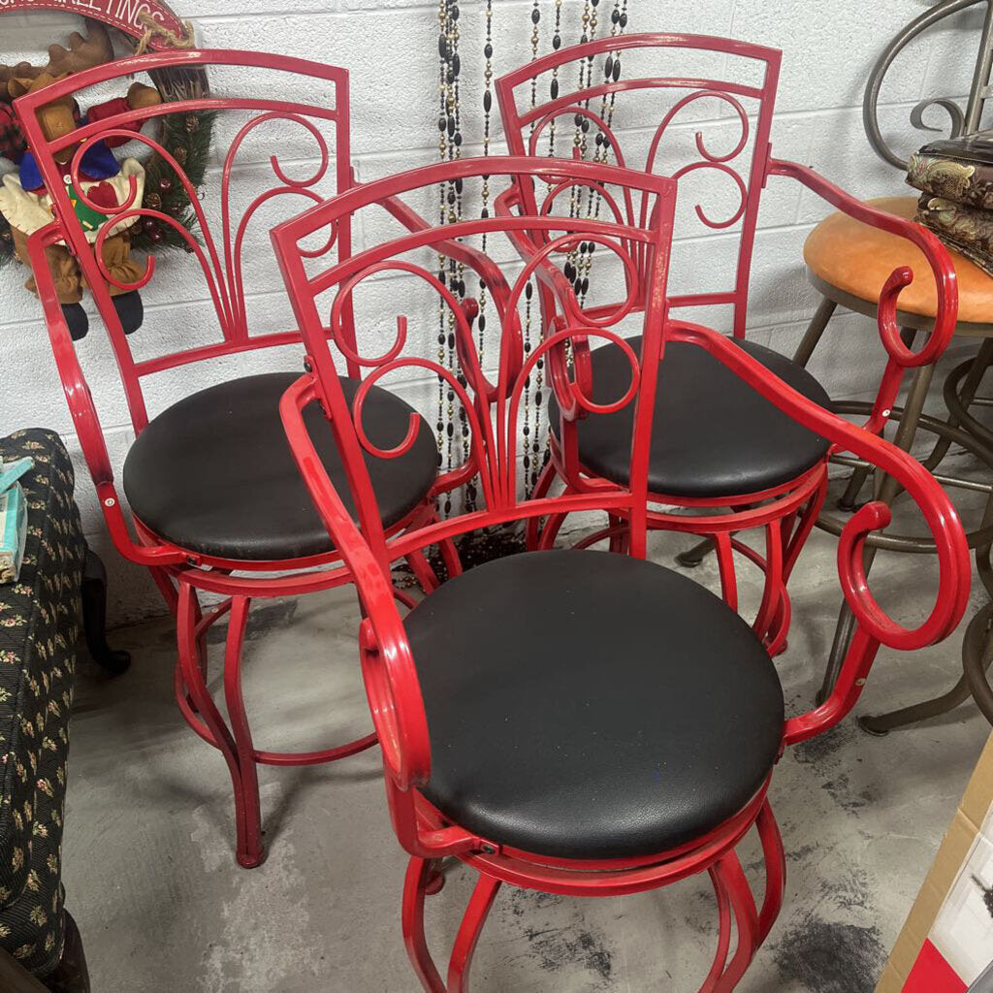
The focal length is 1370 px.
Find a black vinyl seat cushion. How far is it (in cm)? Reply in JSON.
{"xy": [590, 705], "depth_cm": 140.7}
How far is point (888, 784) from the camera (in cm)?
199.5
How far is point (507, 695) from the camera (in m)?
1.419
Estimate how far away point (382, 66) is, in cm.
191.8
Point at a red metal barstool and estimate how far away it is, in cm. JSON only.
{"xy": [225, 426], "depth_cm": 179.1}
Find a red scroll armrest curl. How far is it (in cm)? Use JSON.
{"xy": [858, 533], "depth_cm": 134.4}
